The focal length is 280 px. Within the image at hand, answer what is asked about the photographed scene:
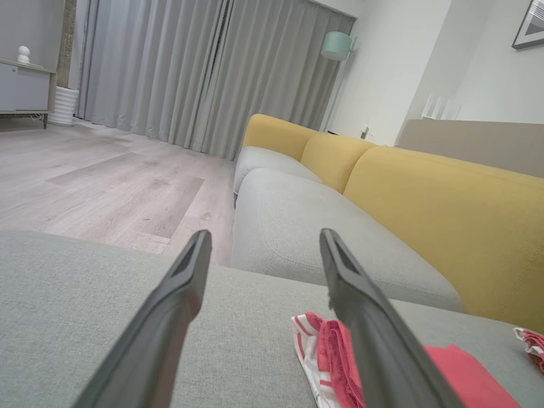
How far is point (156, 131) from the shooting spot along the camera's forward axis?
3.53 meters

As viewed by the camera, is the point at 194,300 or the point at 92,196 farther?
the point at 92,196

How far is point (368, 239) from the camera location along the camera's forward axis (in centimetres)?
79.3

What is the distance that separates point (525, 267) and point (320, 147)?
6.079 feet

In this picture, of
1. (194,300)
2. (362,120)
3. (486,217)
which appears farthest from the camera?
(362,120)

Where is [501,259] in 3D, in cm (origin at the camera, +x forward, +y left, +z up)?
(69.3, -58.0, -14.1)

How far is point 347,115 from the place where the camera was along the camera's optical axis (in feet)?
9.43

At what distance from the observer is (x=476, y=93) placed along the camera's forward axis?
1.69m

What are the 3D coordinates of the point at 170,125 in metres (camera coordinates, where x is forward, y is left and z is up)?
(3.525, 1.291, 1.001)

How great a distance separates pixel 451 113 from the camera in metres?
1.81

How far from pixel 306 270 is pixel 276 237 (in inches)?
4.80

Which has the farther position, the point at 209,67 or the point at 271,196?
the point at 209,67

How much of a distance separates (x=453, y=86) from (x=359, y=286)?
2228 mm

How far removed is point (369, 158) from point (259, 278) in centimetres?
131.9

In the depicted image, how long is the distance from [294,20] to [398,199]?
3.10m

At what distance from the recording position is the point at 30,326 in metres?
0.21

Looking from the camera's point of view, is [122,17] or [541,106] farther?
[122,17]

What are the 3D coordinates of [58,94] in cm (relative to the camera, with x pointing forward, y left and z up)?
(251.9, 201.0, 103.5)

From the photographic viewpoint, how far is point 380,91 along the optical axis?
7.582 feet

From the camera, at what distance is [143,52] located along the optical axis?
10.712 feet

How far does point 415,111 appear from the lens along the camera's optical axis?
1852 mm

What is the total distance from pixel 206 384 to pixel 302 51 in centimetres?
386.0

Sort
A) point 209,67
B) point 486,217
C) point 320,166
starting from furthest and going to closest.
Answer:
point 209,67 → point 320,166 → point 486,217
